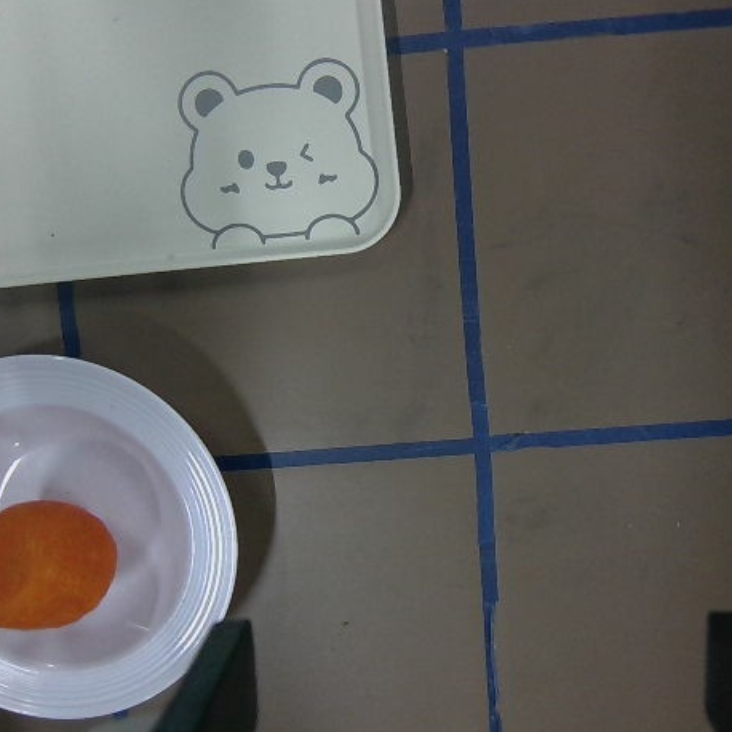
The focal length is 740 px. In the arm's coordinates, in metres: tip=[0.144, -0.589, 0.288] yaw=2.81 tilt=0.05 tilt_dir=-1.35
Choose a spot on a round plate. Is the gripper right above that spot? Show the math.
Round plate: at (27, 427)
Going straight down, the gripper lands at: (454, 424)
Gap right in the image: about -0.255 m
Gap up in the image: about 0.007 m
Image right, in the arm's axes = (cos(yaw), sin(yaw)) = (cos(2.81), sin(2.81)) = (-0.946, 0.326)
Image up, in the arm's axes = (-sin(yaw), cos(yaw)) = (-0.326, -0.946)
Move = gap right * image right + gap up * image up = -0.255 * (-0.946, 0.326) + 0.007 * (-0.326, -0.946) = (0.239, -0.090) m
New position = tip + move = (0.144, -0.589) + (0.239, -0.090) = (0.383, -0.679) m
Length of the move = sqrt(0.239^2 + (-0.090)^2) = 0.255 m
Lined up (within 0.02 m)? 0.255 >= 0.02, so no
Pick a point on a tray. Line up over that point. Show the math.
Tray: at (106, 128)
Going straight down, the gripper lands at: (454, 424)
Gap right in the image: about -0.199 m
Gap up in the image: about 0.181 m
Image right, in the arm's axes = (cos(yaw), sin(yaw)) = (cos(2.81), sin(2.81)) = (-0.946, 0.326)
Image up, in the arm's axes = (-sin(yaw), cos(yaw)) = (-0.326, -0.946)
Move = gap right * image right + gap up * image up = -0.199 * (-0.946, 0.326) + 0.181 * (-0.326, -0.946) = (0.129, -0.236) m
New position = tip + move = (0.144, -0.589) + (0.129, -0.236) = (0.273, -0.825) m
Length of the move = sqrt(0.129^2 + (-0.236)^2) = 0.269 m
Lined up before the move (within 0.02 m)? 0.269 >= 0.02, so no
